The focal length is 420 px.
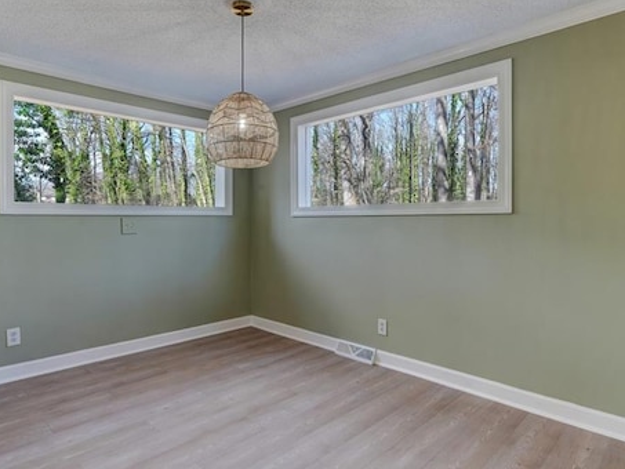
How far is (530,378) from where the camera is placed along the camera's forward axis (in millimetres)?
2794

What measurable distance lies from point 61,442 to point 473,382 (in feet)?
8.69

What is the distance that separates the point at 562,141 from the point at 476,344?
4.81 feet

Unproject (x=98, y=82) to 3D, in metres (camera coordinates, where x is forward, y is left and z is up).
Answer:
(3.53, 1.88, 1.34)

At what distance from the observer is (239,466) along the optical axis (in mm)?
2108

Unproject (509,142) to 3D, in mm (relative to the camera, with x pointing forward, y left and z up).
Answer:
(2836, -1314, 618)

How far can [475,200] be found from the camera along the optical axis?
3076mm

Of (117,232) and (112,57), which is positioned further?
(117,232)

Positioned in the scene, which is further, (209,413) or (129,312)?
(129,312)

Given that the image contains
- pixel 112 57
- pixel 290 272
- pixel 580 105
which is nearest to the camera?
pixel 580 105

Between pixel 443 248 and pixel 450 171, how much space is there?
0.60m

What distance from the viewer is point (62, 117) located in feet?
11.2

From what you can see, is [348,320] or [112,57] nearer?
[112,57]

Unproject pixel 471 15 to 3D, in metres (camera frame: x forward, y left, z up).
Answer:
(2.55, -0.96, 1.34)

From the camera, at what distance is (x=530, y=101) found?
2747 mm

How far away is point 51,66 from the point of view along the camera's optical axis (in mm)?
3199

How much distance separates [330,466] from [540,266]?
1776 mm

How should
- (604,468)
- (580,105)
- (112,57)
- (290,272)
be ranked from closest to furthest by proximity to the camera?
1. (604,468)
2. (580,105)
3. (112,57)
4. (290,272)

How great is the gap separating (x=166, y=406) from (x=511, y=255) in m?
2.51

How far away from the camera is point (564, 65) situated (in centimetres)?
260

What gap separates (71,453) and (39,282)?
1610mm

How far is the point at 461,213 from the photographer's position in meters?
3.10

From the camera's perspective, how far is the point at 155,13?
7.89ft
